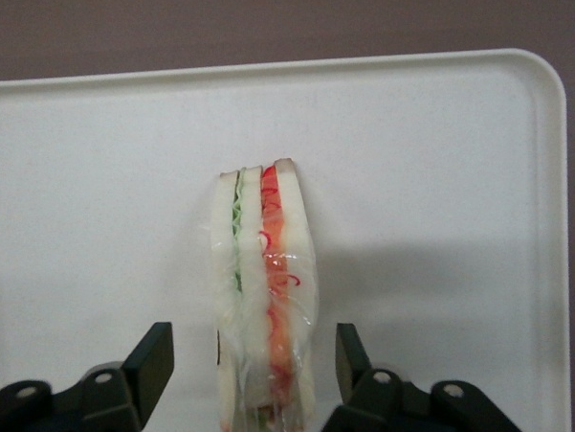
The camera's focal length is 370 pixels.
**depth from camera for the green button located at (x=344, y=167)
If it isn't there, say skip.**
skip

